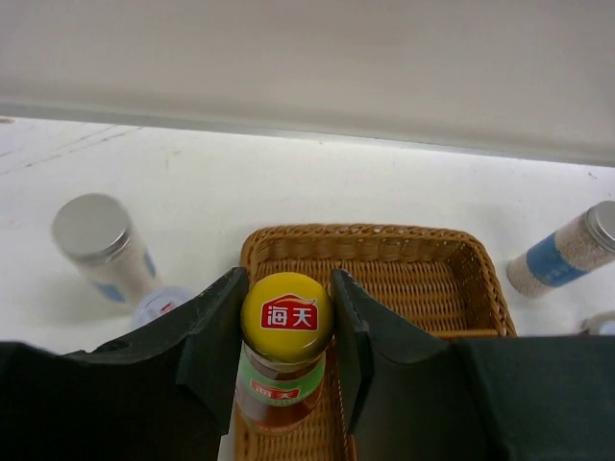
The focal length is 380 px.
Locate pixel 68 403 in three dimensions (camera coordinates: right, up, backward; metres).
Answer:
(-0.027, -0.019, -0.042)

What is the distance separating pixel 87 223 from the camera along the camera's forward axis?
301mm

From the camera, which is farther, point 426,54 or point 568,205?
point 568,205

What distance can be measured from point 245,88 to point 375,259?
302mm

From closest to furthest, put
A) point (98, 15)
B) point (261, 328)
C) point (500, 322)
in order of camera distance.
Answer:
point (261, 328) → point (500, 322) → point (98, 15)

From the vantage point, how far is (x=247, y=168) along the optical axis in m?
0.535

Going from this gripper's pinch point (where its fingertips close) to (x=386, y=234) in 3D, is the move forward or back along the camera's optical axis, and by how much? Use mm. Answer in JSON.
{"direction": "forward", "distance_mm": 292}

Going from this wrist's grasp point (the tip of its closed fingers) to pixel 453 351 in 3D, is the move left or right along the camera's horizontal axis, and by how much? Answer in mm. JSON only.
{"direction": "right", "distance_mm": 19}

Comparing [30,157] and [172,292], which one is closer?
[172,292]

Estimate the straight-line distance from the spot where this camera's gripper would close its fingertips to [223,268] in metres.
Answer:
0.321

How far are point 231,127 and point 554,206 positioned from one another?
520 millimetres

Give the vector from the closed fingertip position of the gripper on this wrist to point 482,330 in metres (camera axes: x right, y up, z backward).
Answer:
(0.199, -0.085, -0.246)

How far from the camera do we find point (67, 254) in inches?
11.62

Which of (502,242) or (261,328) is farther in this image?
(502,242)

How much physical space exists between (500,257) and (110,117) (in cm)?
59.9

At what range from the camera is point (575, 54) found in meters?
0.475

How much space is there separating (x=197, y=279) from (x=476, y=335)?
1.041 ft

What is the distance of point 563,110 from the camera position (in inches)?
22.13

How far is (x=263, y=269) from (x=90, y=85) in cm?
36.9

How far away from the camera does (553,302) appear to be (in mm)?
498

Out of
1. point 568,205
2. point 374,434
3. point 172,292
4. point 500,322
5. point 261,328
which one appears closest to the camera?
point 374,434

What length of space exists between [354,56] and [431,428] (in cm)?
51.1

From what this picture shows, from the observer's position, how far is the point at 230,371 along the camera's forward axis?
11.2cm

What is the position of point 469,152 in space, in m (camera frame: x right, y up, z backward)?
(0.280, 0.139, -0.617)

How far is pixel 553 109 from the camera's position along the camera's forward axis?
55.8cm

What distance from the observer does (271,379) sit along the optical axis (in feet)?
0.435

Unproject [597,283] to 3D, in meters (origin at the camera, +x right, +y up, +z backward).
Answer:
(0.419, -0.068, -0.523)
